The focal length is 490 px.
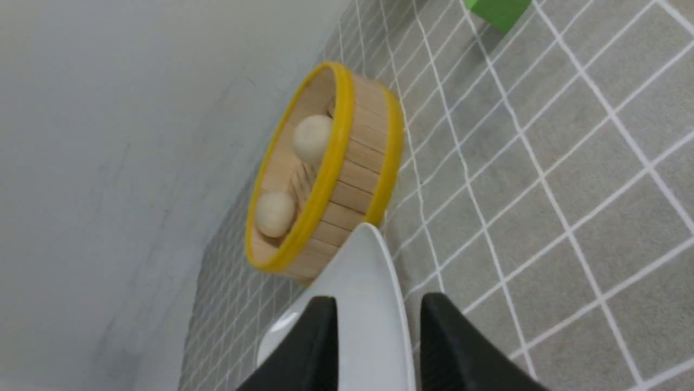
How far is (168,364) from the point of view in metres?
1.039

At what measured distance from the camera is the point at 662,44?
237mm

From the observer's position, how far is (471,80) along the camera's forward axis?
1.228 feet

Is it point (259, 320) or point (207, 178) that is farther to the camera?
point (207, 178)

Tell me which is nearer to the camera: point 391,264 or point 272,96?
point 391,264

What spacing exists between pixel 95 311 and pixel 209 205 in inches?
20.19

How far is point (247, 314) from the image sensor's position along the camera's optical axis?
68.2 centimetres

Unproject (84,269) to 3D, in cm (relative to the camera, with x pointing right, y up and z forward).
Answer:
(-65.0, -15.3, 117.6)

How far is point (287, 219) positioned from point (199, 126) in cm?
44.9

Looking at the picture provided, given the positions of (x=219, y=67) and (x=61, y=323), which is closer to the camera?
(x=219, y=67)

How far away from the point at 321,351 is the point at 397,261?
29.8 cm

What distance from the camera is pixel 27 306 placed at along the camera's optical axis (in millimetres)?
1250

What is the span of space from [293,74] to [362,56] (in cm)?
26.6

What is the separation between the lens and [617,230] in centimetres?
22.7

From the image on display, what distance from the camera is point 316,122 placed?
1.600 feet

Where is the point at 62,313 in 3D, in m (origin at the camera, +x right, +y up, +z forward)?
(-0.766, -0.282, 1.283)

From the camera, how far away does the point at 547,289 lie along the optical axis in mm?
251
